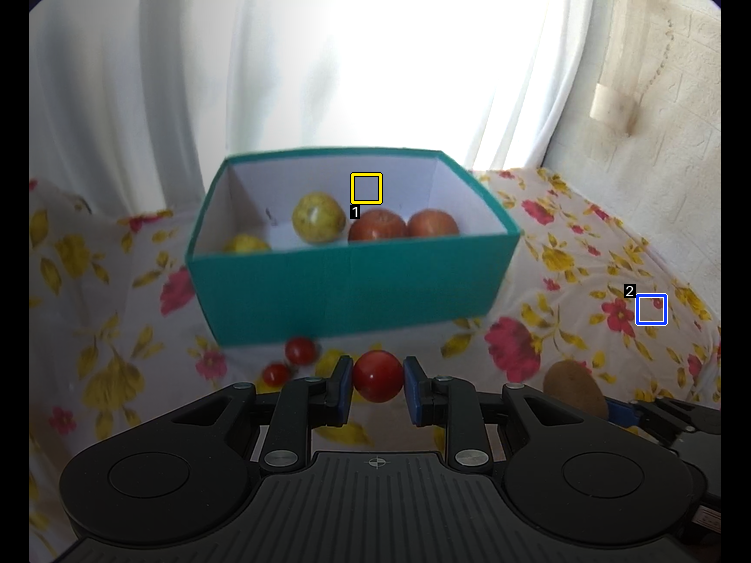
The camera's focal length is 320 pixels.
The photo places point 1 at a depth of 43.2 centimeters.
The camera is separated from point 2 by 38.1 centimeters.
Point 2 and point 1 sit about 49.4 centimeters from each other.
